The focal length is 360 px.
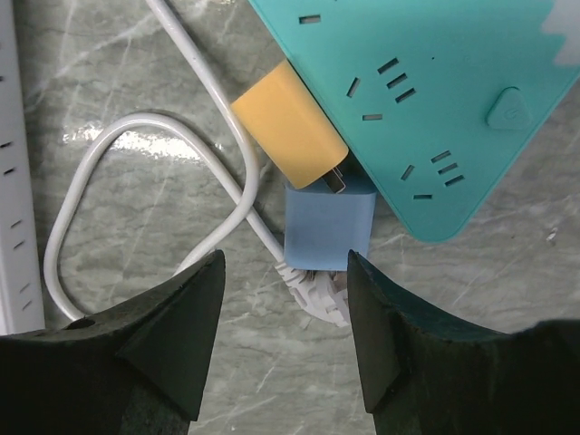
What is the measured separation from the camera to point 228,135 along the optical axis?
0.17 metres

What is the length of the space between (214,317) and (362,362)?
0.184 feet

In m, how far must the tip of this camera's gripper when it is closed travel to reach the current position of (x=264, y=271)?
0.06

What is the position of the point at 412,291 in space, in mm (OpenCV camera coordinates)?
(70, 46, 215)

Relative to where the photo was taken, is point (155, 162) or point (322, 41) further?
point (155, 162)

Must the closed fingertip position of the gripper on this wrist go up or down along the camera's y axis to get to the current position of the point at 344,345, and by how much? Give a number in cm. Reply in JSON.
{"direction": "down", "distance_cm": 6.8}

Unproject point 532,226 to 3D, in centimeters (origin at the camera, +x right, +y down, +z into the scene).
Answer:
(13.0, 0.6, 19.5)

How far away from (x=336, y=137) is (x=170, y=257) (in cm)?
12.6

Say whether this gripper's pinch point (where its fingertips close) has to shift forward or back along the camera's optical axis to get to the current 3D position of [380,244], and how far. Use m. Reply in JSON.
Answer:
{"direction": "forward", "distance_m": 0.051}

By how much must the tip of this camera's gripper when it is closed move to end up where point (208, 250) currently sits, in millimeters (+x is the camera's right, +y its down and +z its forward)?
(-43, 1, 46)

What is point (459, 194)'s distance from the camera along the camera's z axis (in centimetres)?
15.0

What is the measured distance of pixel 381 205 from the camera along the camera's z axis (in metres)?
0.19

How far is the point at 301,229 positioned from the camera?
16.7cm

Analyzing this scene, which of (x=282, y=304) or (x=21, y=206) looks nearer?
(x=21, y=206)

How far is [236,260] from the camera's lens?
0.21 m

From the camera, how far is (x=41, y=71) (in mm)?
161

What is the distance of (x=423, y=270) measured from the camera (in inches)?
8.21

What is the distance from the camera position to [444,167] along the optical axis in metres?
0.14

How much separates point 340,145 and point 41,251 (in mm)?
185

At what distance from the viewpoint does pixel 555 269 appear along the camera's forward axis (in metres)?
0.21

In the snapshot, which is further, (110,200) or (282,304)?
(282,304)

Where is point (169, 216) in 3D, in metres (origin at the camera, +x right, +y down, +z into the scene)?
(-0.069, 0.000, 0.194)

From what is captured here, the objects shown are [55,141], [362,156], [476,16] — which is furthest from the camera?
[55,141]

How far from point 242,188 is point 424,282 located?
0.12 meters

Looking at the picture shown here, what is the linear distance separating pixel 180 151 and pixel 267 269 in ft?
0.27

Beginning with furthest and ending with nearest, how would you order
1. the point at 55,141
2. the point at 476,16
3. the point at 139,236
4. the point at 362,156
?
the point at 139,236
the point at 55,141
the point at 362,156
the point at 476,16

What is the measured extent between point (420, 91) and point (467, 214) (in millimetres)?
59
